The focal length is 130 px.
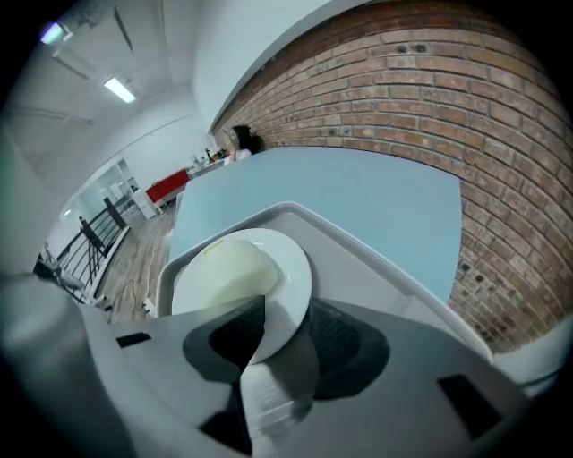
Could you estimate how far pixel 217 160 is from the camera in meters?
1.52

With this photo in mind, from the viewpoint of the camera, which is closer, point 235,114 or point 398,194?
point 398,194

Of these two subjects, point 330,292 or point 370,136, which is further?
point 370,136

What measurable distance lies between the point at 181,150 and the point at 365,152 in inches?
175.05

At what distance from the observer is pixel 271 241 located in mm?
145

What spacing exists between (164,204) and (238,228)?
4279mm

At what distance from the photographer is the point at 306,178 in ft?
1.19

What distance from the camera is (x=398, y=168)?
0.33 m

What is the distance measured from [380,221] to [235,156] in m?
1.40

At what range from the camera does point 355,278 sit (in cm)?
11.8

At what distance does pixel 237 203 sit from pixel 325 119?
71.6 centimetres

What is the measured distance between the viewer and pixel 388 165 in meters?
0.36

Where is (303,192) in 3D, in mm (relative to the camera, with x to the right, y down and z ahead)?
(41, -89, 295)

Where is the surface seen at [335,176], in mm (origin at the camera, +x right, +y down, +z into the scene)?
(134, -151, 339)

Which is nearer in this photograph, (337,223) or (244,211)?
(337,223)

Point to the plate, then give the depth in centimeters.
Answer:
(292, 276), 12.8 centimeters

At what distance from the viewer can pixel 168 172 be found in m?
2.87

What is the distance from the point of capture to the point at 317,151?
25.57 inches
